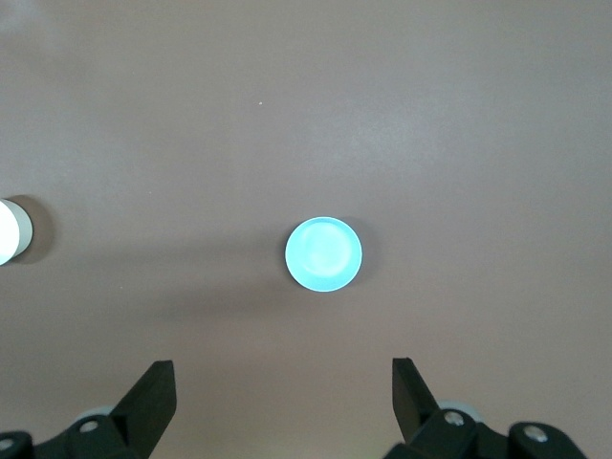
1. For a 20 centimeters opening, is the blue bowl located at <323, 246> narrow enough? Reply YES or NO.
YES
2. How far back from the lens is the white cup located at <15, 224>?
approximately 59.1 centimeters
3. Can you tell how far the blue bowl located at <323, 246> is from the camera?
approximately 61.7 centimeters
